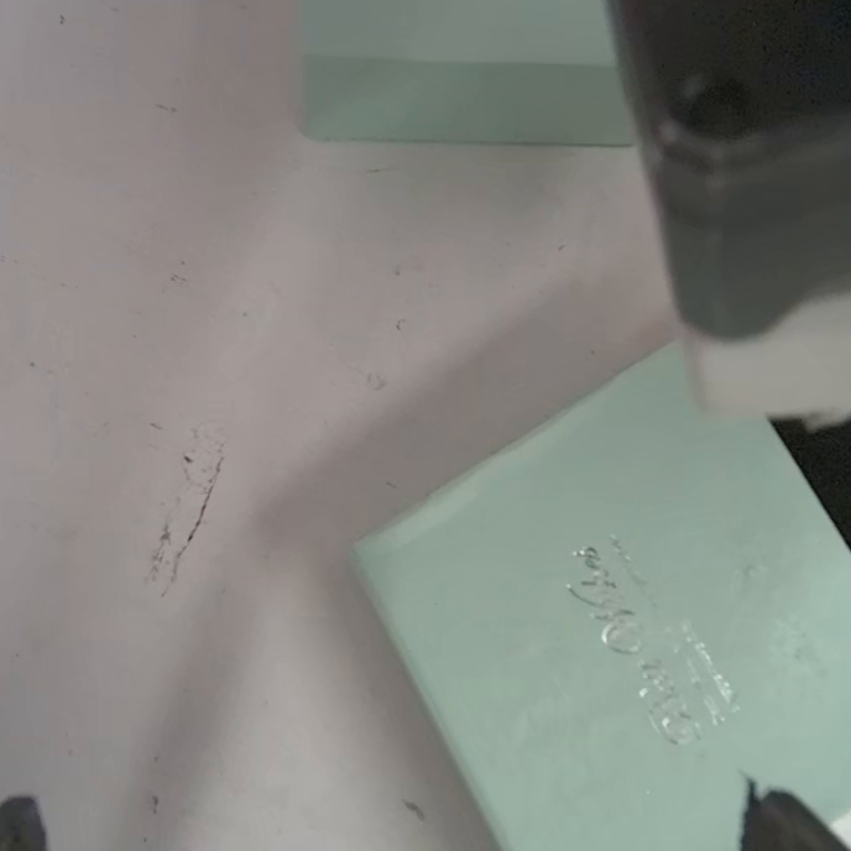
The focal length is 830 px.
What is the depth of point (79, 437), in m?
0.207
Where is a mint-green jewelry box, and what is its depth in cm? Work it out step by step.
Position in the image: (637, 619)
Opposite edges: (465, 778), (840, 538)
Apparent span = √((840 − 465)² + (778 − 538)²) = 445 px
Actual span ≈ 9.0 cm
Distance from the camera = focal length × actual span ÷ apparent span = 830 × 9.0 ÷ 445 = 16.8 cm
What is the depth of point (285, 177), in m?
0.225
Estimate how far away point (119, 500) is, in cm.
20.4
